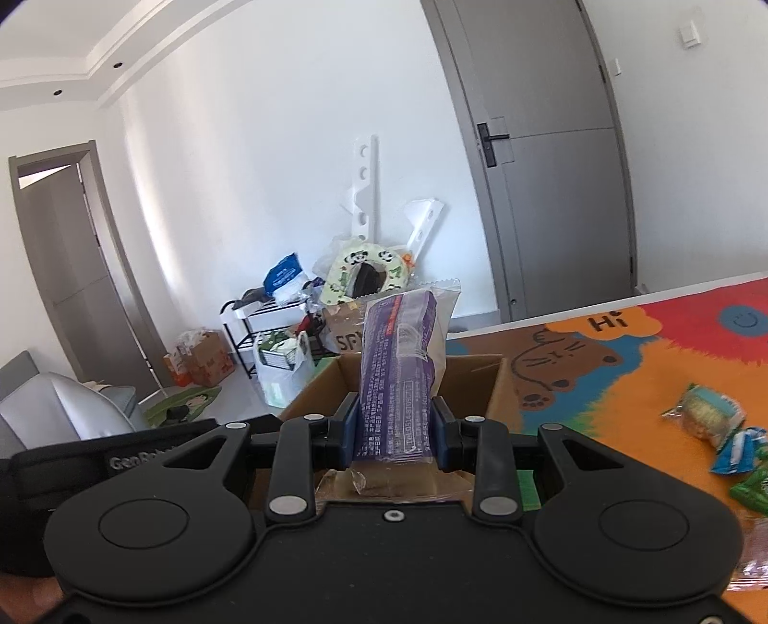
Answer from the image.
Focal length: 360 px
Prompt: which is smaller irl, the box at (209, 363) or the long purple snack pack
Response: long purple snack pack

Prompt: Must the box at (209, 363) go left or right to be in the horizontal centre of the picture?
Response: right

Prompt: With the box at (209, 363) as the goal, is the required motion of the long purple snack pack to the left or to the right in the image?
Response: left

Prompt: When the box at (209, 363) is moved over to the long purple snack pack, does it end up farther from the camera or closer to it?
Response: closer

